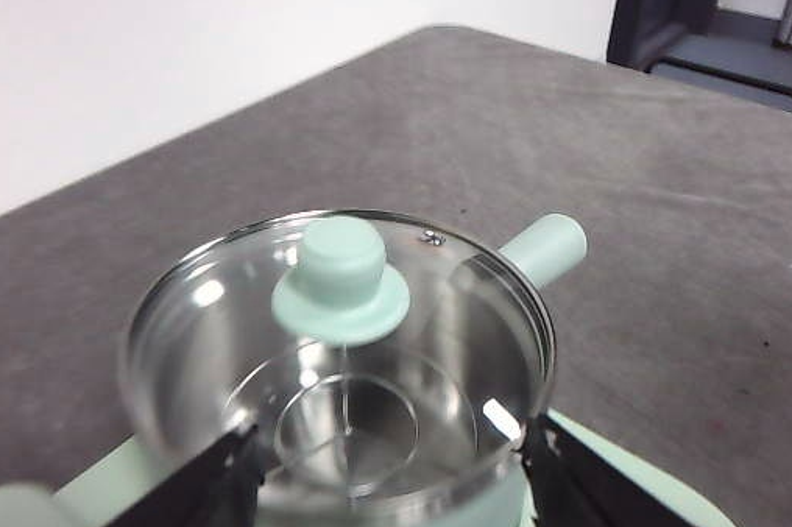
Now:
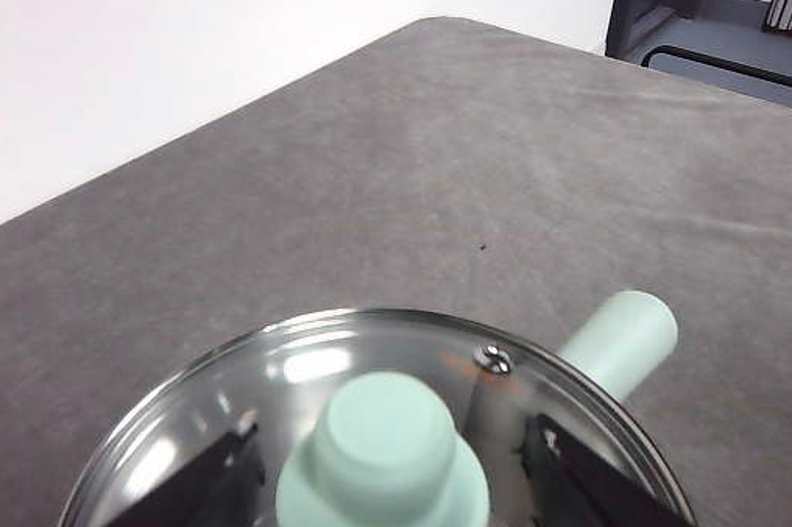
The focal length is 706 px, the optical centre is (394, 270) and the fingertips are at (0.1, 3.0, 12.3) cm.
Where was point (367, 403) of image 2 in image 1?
[330, 229]
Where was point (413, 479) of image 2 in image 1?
[356, 271]
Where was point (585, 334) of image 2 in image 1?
[514, 243]
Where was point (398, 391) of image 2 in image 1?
[350, 224]
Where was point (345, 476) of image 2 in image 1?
[313, 267]
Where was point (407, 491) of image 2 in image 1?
[351, 274]
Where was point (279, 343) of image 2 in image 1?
[284, 234]
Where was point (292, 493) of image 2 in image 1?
[283, 295]
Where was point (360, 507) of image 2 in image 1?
[324, 290]
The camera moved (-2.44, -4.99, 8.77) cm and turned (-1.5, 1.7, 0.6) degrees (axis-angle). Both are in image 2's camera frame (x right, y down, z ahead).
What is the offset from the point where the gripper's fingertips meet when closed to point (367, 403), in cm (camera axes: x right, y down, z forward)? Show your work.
In image 1: (330, 229)
Lens distortion: small
Without the rotation = (330, 229) rotated by (1.5, -1.7, -0.6) degrees = (308, 211)
Disparity in y = 211 - 403 = -192 px
Pixels from centre = 211 - 270 = -59 px
Depth = (focal length × move down - pixels from centre × move ahead) / disparity = (706 × (-4.99) - (-59) × 8.77) / (-192) = (-3522.94 - (-517.43)) / (-192) = -3005.51 / (-192) = 15.7 cm
Right of the camera = (x - centre x) × depth / focal length = (367 - 394) × 15.7 / 706 = -0.6 cm
Down from the camera = (y - centre y) × depth / focal length = (403 - 270) × 15.7 / 706 = 3.0 cm
From the fingertips = (right, down, depth) - fingertips = (-0.6, 3.0, 15.7) - (0.1, 3.0, 12.3) = (-0.7, 0.0, 3.4) cm
Between the fingers? no
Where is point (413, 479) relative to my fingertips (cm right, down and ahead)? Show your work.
In image 1: (356, 271)
Lens distortion: small
Without the rotation = (356, 271) rotated by (1.5, -1.7, -0.6) degrees = (335, 253)
Disparity in y = 253 - 479 = -226 px
Pixels from centre = 253 - 270 = -17 px
Depth = (focal length × move down - pixels from centre × move ahead) / disparity = (706 × (-4.99) - (-17) × 8.77) / (-226) = (-3522.94 - (-149.09)) / (-226) = -3373.85 / (-226) = 14.9 cm
Right of the camera = (x - centre x) × depth / focal length = (413 - 394) × 14.9 / 706 = 0.4 cm
Down from the camera = (y - centre y) × depth / focal length = (479 - 270) × 14.9 / 706 = 4.4 cm
From the fingertips = (right, down, depth) - fingertips = (0.4, 4.4, 14.9) - (0.1, 3.0, 12.3) = (0.3, 1.4, 2.6) cm
Between the fingers? no
